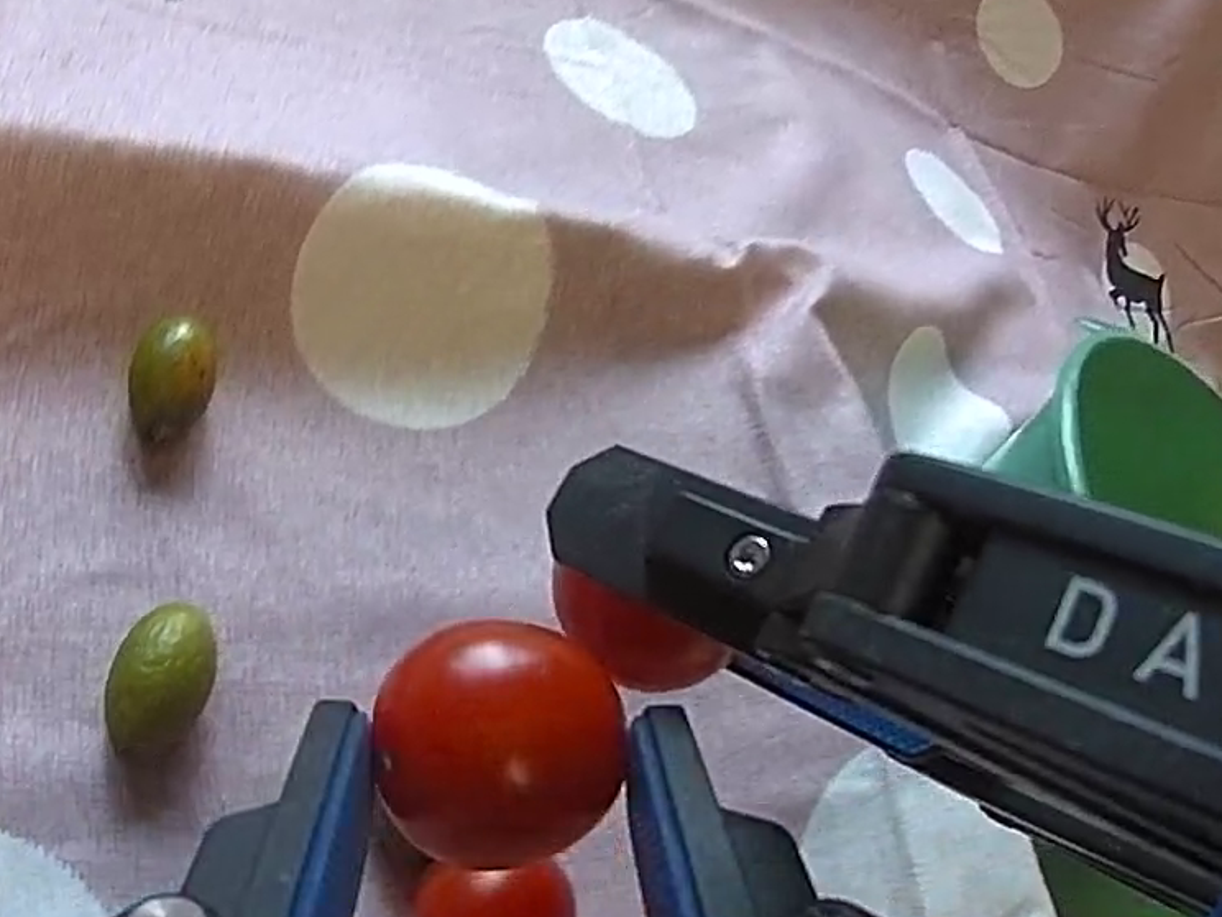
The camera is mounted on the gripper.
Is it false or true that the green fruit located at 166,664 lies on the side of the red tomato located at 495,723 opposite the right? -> true
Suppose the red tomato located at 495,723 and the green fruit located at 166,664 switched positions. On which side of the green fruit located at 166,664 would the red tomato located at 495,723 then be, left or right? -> left
